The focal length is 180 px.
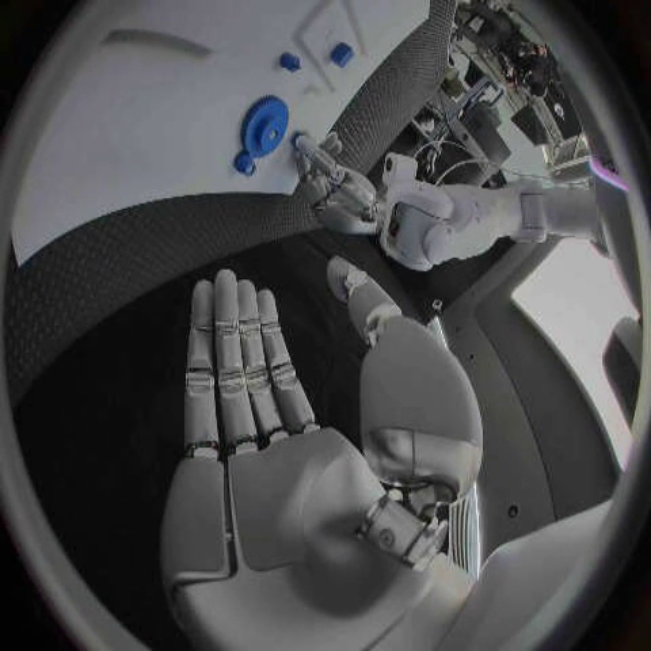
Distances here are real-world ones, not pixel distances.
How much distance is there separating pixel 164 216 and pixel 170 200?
1.6cm

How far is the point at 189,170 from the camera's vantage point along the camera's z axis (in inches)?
5.16

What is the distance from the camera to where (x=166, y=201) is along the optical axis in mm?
135

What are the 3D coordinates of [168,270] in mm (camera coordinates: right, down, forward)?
(-203, -58, 194)

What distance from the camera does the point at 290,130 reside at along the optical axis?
19.9 centimetres

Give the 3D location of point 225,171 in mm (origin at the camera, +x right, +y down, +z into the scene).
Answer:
(-110, -143, 170)

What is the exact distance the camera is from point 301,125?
20.4 centimetres

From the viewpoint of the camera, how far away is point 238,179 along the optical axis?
195mm

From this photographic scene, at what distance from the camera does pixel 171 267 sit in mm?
196

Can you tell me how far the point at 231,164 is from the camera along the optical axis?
16.9 cm

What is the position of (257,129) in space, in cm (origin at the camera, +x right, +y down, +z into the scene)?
(-6.8, -16.8, 14.9)

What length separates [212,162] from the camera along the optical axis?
0.147m

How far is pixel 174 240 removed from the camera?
17.5 centimetres
